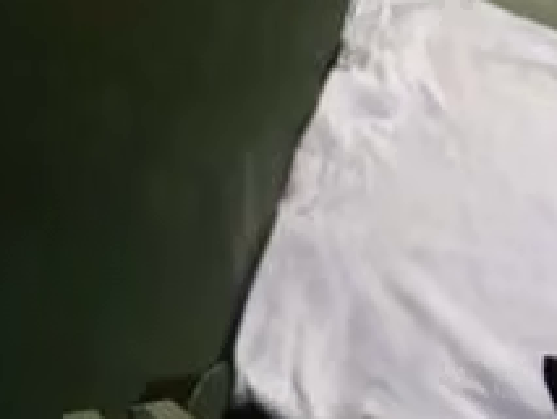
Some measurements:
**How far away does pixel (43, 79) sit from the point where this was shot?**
~380 millimeters

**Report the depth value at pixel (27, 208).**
~311 millimeters

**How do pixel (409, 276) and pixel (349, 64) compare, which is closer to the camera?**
Pixel (409, 276)

